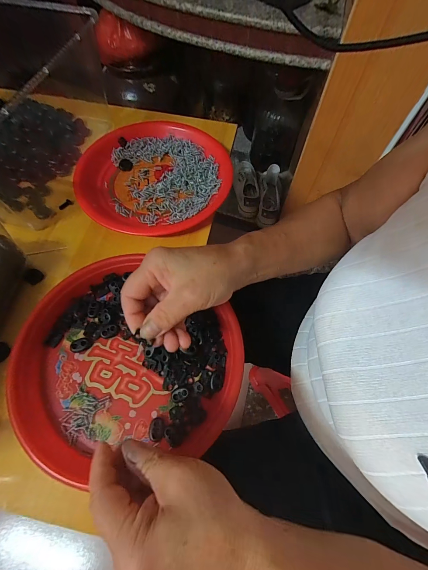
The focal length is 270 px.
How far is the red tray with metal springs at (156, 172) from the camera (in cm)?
40.3
